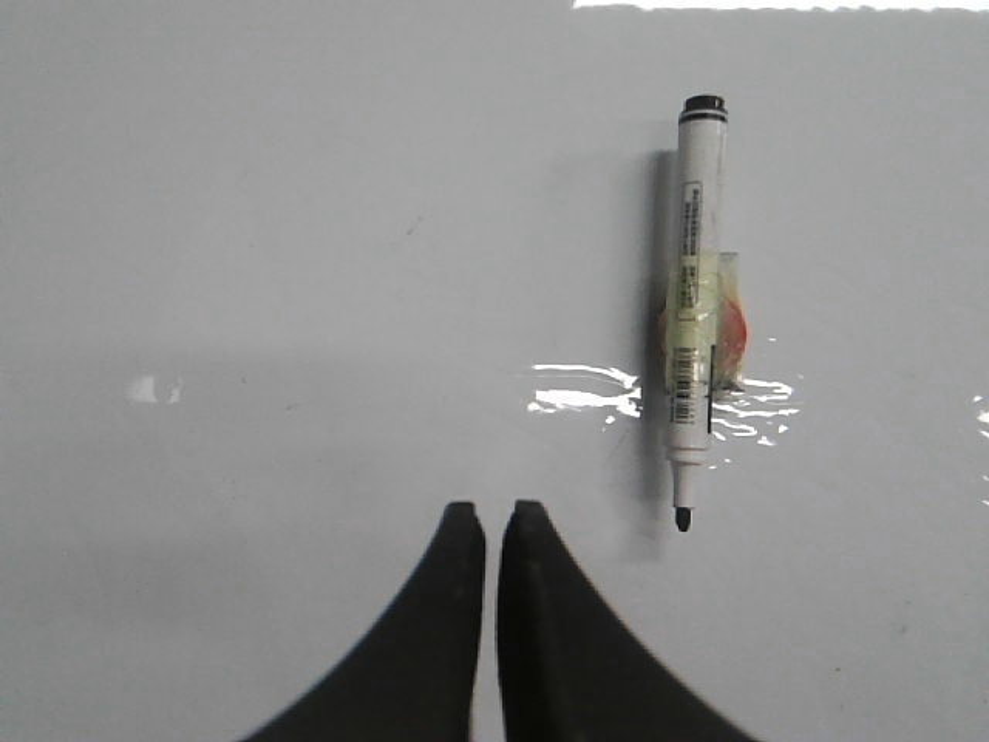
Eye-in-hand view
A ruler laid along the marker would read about 137 millimetres.
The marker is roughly 16 millimetres across.
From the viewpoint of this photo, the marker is 238 millimetres away.
